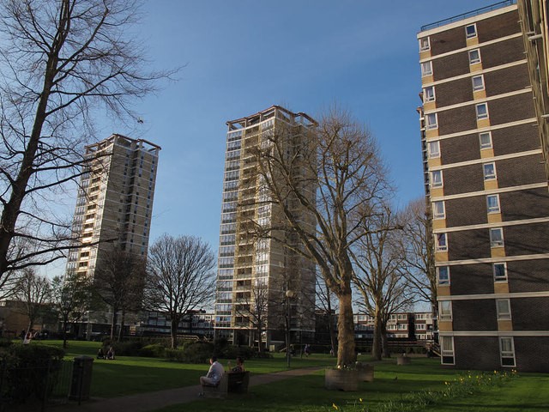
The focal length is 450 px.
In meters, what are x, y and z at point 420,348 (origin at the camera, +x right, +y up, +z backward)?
(18.91, -18.36, -57.78)

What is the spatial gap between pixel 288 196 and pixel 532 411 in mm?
15626

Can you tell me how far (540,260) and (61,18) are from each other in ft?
102

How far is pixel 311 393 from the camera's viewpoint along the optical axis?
49.1 ft

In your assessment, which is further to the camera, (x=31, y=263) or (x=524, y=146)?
(x=524, y=146)

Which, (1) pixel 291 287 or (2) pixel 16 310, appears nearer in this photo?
(1) pixel 291 287

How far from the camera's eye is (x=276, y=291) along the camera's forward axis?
66.6 m

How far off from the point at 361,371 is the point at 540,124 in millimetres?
14811

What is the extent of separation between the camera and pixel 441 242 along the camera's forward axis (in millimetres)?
34000

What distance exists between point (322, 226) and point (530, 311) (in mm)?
17409

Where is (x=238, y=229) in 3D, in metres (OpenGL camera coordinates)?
(-1.92, -1.24, -23.52)

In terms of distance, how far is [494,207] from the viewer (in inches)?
1271

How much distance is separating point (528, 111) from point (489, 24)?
8.42m

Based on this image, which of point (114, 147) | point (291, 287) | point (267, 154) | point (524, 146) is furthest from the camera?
point (291, 287)

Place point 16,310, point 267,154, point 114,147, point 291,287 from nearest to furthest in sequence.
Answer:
point 114,147 < point 267,154 < point 291,287 < point 16,310

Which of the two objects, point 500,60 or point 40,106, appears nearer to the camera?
point 40,106

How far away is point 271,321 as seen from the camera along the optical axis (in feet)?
219

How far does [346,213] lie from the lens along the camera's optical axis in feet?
75.2

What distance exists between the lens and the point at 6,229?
30.2ft

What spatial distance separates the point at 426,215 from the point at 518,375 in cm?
1908

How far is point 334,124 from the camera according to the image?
76.2ft

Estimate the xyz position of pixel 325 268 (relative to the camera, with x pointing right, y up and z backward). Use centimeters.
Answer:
(232, -282, -2028)

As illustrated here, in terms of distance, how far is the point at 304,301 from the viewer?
6712 centimetres
